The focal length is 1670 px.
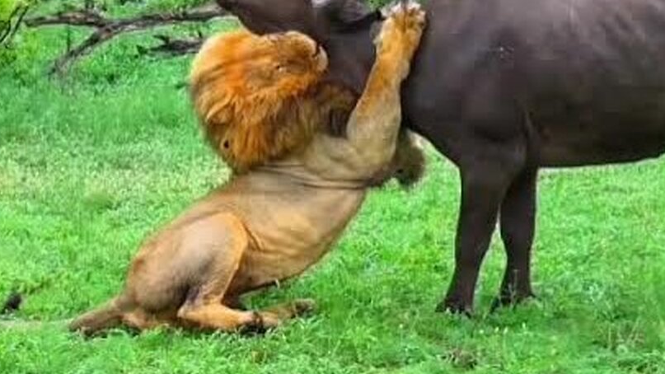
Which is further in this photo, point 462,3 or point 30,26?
point 30,26

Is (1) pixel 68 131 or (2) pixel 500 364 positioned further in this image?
(1) pixel 68 131

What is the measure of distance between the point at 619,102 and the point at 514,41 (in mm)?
428

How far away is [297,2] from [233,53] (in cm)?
32

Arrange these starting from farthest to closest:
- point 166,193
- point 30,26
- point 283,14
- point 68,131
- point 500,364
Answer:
point 30,26
point 68,131
point 166,193
point 283,14
point 500,364

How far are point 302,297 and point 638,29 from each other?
1694mm

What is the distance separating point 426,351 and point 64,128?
5506mm

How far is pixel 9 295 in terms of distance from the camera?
6533 mm

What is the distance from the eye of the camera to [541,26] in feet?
19.4

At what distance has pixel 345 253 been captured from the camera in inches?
286

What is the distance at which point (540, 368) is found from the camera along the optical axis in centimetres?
527

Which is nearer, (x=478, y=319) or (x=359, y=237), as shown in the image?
(x=478, y=319)

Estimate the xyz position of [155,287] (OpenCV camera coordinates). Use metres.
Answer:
(-0.63, 0.36, 6.01)

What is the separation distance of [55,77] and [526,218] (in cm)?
624

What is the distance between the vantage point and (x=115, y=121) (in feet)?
34.7

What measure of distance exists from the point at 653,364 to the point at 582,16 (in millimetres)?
1320

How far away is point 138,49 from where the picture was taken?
41.4 feet

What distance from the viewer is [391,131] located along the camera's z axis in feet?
20.3

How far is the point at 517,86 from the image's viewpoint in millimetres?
5946

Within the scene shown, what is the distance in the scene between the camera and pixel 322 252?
6.43m

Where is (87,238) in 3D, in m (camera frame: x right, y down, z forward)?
(-1.12, 0.24, 7.69)

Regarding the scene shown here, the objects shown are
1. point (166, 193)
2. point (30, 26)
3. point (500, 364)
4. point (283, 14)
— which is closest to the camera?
point (500, 364)

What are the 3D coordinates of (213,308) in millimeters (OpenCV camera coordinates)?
(-423, 433, 5986)
